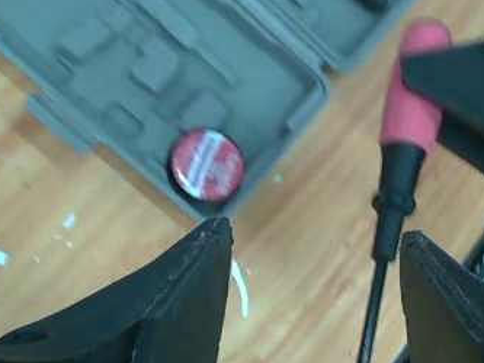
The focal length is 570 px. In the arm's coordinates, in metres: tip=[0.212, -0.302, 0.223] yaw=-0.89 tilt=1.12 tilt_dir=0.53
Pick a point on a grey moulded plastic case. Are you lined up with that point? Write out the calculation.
Grey moulded plastic case: pixel (166, 12)
Spot straight below the gripper: (210, 262)
Gap right in the image ≈ -0.040 m
Gap up in the image ≈ 0.147 m
Image right, in the arm's axes = (cos(yaw), sin(yaw)) = (cos(-0.89), sin(-0.89)) = (0.629, -0.777)
Image up, in the arm's axes = (-sin(yaw), cos(yaw)) = (0.777, 0.629)
Move = gap right · image right + gap up · image up = -0.040 · (0.629, -0.777) + 0.147 · (0.777, 0.629) = (0.089, 0.124) m
Target = tip + move = (0.212, -0.302) + (0.089, 0.124) = (0.301, -0.178) m
Length of the move = √(0.089² + 0.124²) = 0.153 m
Lined up (within 0.02 m)? 0.153 ≥ 0.02, so no
